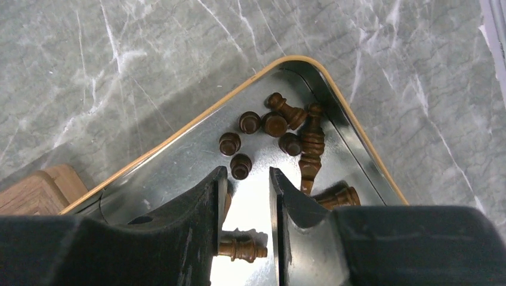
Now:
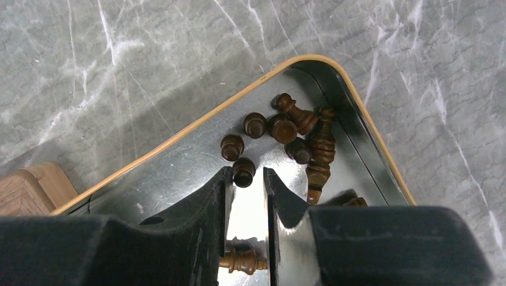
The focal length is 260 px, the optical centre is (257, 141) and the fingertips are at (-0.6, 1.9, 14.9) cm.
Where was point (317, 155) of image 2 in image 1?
[308, 148]
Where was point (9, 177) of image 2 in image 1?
[28, 177]
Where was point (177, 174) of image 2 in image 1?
[180, 171]
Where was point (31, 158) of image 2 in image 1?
[47, 161]
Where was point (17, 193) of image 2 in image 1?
[36, 192]
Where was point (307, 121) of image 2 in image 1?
[297, 117]
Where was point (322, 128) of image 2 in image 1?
[312, 123]
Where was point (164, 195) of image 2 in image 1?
[168, 191]
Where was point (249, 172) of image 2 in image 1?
[245, 165]
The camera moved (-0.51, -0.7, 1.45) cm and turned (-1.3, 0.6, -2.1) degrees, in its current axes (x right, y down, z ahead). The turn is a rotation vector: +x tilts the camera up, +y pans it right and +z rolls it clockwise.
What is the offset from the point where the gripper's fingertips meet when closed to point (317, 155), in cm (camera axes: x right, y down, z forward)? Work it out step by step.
Match in image 1: (308, 148)
Lens distortion: small
With the camera's turn undone = (308, 148) rotated by (1.3, -0.6, 2.1) degrees = (305, 144)
Shift in x = 305 - 317 = -12 px
Pixels from centre = 305 - 257 = 48 px
Depth = (focal length * move right - pixels from centre * move ahead) / shift = (260 * (-0.51) - 48 * 1.45) / (-12) = (-132.6 - 69.6) / (-12) = -202.2 / (-12) = 16.8 cm
Right of the camera = (x - centre x) * depth / focal length = (317 - 257) * 16.8 / 260 = 3.9 cm
Down from the camera = (y - centre y) * depth / focal length = (155 - 141) * 16.8 / 260 = 0.9 cm
From the fingertips = (right, down, depth) - fingertips = (3.9, 0.9, 16.8) - (-0.6, 1.9, 14.9) = (4.5, -1.0, 1.9) cm
If I closed now, would that point be between the fingertips? no
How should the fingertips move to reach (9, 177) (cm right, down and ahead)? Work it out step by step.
Match in image 1: (28, 177)
Lens distortion: small, but the point shifts too little to triangulate reliably
Estimated depth ~ 15.3 cm
Right of the camera ~ -14.8 cm
Down from the camera ~ 2.1 cm
From the fingertips = (right, down, depth) - fingertips = (-14.8, 2.1, 15.3) - (-0.6, 1.9, 14.9) = (-14.2, 0.2, 0.4) cm
If I closed now, would that point be between the fingertips? no
